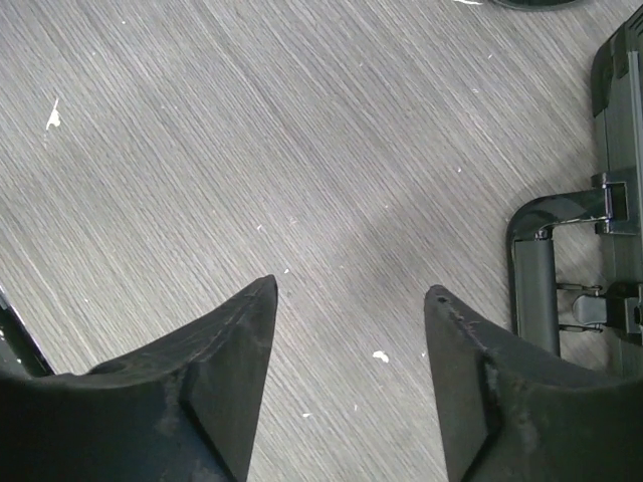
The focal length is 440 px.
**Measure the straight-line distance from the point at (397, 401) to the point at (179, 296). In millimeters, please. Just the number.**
161

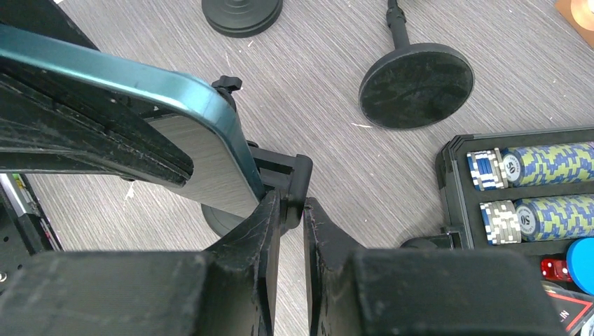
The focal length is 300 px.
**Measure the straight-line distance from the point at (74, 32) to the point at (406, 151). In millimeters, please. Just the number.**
335

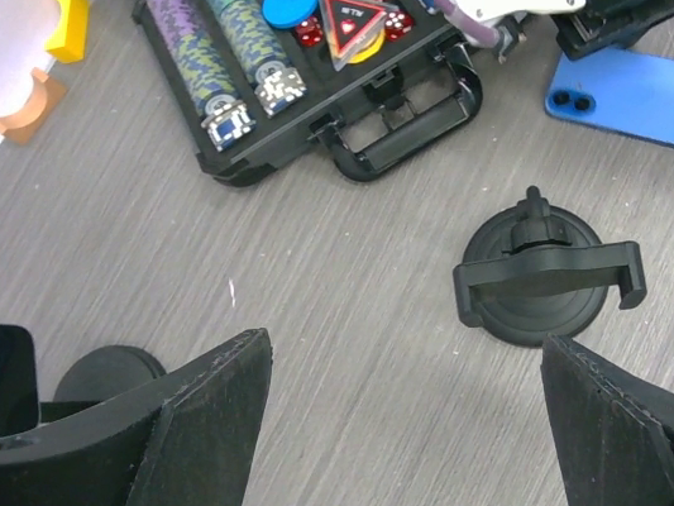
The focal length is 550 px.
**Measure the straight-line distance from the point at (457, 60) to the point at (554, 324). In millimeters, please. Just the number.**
224

